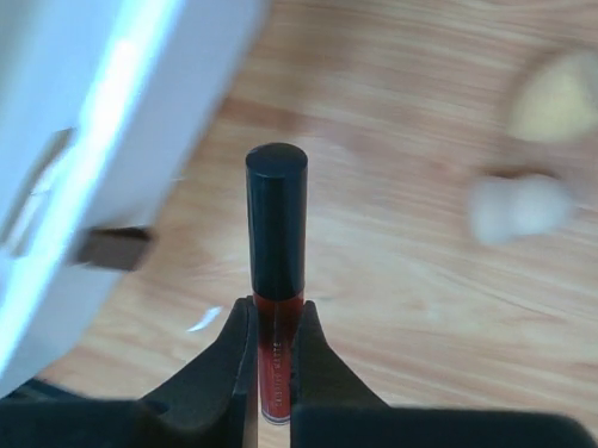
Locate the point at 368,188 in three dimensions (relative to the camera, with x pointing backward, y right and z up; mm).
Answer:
(-320, 43, 22)

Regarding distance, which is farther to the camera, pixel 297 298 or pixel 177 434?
pixel 297 298

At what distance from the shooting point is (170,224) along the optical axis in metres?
0.370

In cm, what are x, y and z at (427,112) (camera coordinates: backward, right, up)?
(-29.9, 7.5, 6.4)

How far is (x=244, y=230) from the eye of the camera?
1.158 ft

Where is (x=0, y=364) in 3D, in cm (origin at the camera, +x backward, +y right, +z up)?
(-24.1, -14.2, -6.7)

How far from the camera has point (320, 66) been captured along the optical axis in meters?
0.310

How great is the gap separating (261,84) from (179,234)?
0.122 meters

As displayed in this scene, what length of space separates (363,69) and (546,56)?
0.098 metres

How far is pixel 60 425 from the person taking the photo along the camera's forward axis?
0.105 ft

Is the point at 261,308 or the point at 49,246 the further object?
the point at 49,246

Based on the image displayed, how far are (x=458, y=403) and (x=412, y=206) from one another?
0.137m

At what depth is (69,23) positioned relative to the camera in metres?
0.314

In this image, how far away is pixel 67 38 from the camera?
317 millimetres

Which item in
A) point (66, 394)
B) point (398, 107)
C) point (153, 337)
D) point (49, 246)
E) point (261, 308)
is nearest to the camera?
point (261, 308)

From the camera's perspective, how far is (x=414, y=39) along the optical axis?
0.956 ft

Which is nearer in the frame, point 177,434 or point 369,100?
point 177,434

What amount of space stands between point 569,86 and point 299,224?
0.225 metres

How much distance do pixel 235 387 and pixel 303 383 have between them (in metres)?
0.011

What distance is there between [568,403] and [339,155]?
0.694 ft

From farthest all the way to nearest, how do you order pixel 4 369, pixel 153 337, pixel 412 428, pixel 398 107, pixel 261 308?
1. pixel 153 337
2. pixel 398 107
3. pixel 4 369
4. pixel 261 308
5. pixel 412 428

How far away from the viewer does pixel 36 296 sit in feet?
0.740

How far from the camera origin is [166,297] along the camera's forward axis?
1.269 ft
